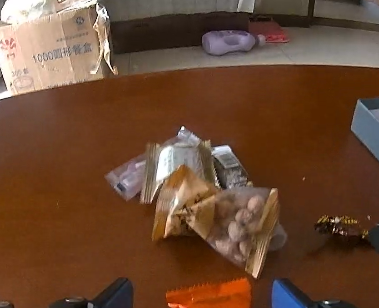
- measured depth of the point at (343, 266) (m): 0.232
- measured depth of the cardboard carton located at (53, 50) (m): 1.315
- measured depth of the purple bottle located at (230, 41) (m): 1.649
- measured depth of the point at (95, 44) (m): 1.323
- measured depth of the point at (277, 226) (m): 0.246
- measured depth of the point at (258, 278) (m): 0.230
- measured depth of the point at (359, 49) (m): 1.863
